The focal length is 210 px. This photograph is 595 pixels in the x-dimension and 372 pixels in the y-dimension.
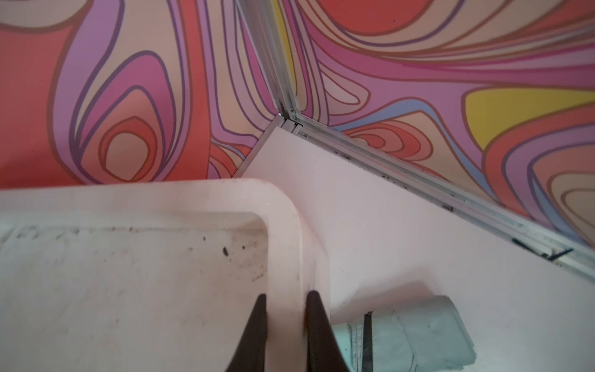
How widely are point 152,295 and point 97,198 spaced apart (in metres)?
0.070

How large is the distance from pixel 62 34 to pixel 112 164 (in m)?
0.133

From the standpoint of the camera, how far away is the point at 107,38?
216mm

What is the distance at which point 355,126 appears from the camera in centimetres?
38.9

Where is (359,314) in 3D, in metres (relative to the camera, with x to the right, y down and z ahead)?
(0.107, 0.176, 0.305)

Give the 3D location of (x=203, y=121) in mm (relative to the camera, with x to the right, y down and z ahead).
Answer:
(-140, -99, 350)

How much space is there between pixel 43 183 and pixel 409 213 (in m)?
0.478

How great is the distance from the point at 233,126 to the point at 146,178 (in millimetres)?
170

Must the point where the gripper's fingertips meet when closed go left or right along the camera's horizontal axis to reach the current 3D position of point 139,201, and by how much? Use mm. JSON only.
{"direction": "left", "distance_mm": 80}

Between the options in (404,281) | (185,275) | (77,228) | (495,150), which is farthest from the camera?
(404,281)

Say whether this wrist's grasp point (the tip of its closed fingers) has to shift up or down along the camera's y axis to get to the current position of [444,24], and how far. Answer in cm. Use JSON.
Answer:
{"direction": "up", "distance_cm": 18.4}

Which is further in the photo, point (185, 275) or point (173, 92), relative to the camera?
point (173, 92)

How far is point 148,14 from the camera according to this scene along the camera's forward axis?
0.762ft

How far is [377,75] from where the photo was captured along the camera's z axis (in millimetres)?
271

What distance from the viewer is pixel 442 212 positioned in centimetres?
32.7

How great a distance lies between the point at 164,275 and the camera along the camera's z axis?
14.4 centimetres

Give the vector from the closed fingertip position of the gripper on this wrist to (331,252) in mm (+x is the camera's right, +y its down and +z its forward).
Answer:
(72, 51, 246)

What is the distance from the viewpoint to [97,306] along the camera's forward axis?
5.91 inches

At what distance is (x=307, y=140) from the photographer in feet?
1.403

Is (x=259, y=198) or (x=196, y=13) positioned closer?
(x=259, y=198)

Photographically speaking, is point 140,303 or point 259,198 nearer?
point 259,198

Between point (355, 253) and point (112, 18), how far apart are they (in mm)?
406

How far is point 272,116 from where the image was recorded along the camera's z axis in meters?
0.482

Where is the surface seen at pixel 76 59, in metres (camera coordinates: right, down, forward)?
(-0.208, -0.116, 0.205)

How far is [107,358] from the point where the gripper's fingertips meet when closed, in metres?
0.144

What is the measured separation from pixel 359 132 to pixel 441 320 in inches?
11.52

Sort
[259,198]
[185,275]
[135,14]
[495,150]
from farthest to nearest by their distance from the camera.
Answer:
1. [495,150]
2. [135,14]
3. [185,275]
4. [259,198]
